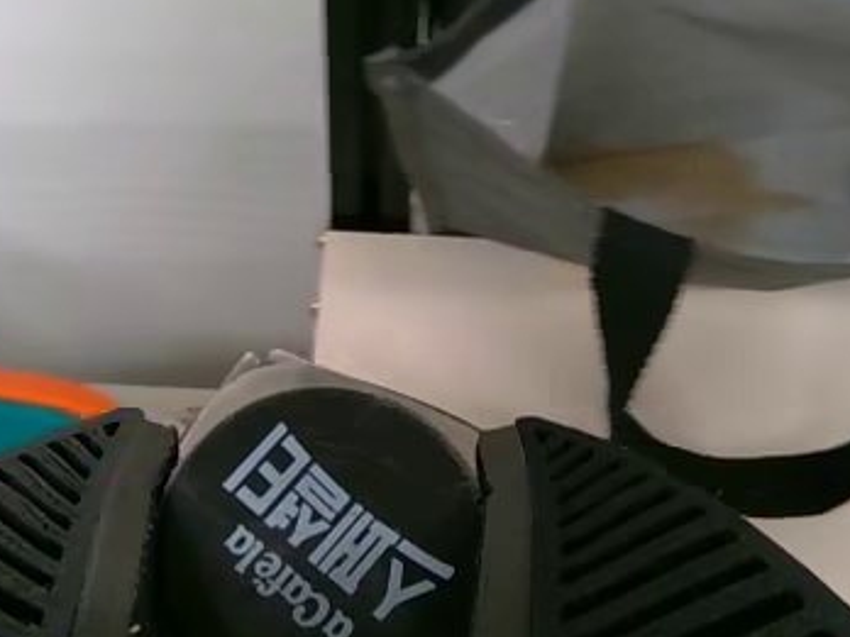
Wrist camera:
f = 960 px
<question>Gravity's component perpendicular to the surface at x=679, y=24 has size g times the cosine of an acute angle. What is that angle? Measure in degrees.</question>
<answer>around 79 degrees</answer>
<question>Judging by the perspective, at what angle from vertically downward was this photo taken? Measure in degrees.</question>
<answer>around 38 degrees</answer>
